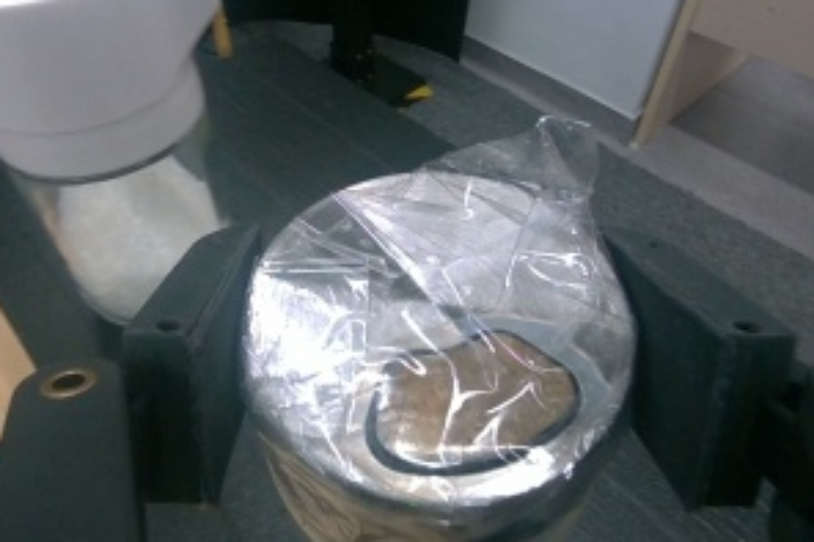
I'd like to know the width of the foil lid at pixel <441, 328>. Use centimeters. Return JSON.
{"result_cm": 5.6}
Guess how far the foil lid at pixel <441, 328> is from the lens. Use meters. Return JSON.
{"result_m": 0.085}
